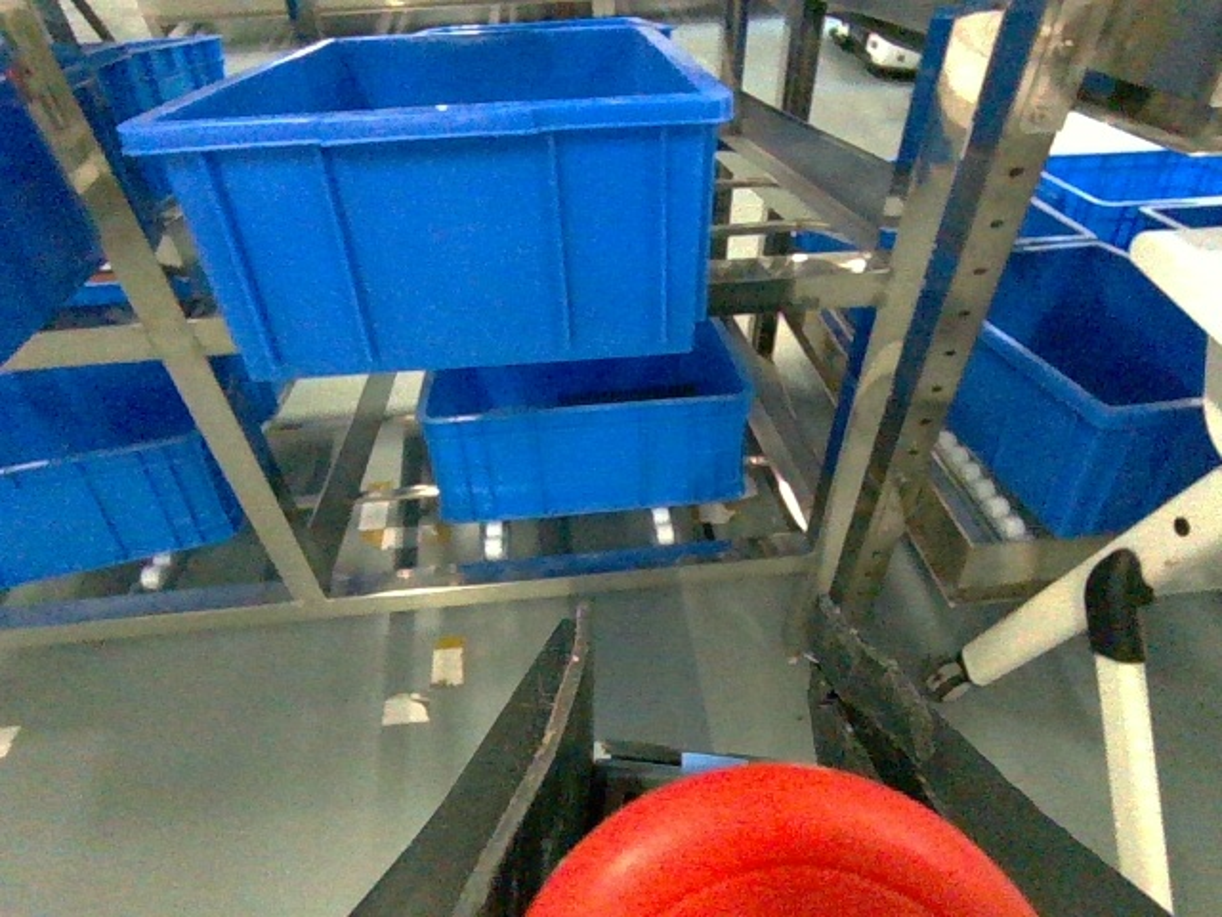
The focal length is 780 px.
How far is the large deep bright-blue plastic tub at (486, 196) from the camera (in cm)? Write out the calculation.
Real span ≈ 31.9 cm
Endpoints: (187, 216), (711, 182)
Span in the image = sqrt((711 - 187)^2 + (216 - 182)^2) = 525 px
Depth = focal length * real span / span in the image = 780 * 31.9 / 525 = 47.4 cm
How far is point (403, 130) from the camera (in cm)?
43.1
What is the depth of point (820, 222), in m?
0.844
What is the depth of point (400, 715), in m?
1.113
